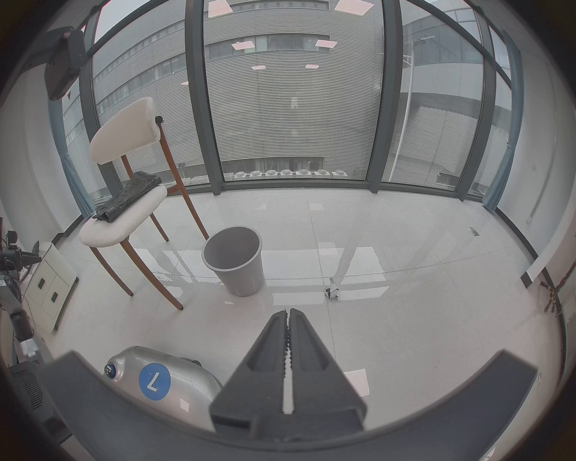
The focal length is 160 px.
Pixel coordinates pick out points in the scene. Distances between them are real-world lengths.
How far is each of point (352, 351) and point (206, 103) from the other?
68.29 inches

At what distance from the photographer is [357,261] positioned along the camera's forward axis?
73.1 cm

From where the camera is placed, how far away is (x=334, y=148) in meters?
1.213

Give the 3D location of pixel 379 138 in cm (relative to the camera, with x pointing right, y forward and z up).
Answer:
(80.1, 106.9, 79.9)

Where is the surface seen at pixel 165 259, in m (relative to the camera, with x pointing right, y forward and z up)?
(-0.738, 0.791, -0.164)

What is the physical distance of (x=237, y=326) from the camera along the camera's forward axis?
0.538 metres

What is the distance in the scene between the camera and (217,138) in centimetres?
114.2

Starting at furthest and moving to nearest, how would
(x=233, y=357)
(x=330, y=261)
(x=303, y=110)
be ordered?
(x=303, y=110) → (x=330, y=261) → (x=233, y=357)

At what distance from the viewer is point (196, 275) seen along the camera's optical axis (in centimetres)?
71.8

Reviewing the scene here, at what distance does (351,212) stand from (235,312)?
3.065 ft

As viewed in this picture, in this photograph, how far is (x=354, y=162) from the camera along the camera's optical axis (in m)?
1.287

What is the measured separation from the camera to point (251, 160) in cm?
127.9

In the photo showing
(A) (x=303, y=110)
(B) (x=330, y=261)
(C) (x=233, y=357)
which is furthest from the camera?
(A) (x=303, y=110)

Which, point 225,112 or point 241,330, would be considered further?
point 225,112

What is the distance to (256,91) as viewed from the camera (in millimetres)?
920

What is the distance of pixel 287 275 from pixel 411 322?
597mm

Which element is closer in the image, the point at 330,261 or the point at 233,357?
the point at 233,357

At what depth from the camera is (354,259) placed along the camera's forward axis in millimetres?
745

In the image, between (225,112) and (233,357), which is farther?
(225,112)

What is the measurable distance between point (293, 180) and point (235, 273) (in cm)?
100.9

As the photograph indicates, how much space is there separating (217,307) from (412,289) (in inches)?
36.00

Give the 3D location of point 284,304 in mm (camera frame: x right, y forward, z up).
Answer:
(-8, 599, -295)

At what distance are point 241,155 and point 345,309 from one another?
1355mm
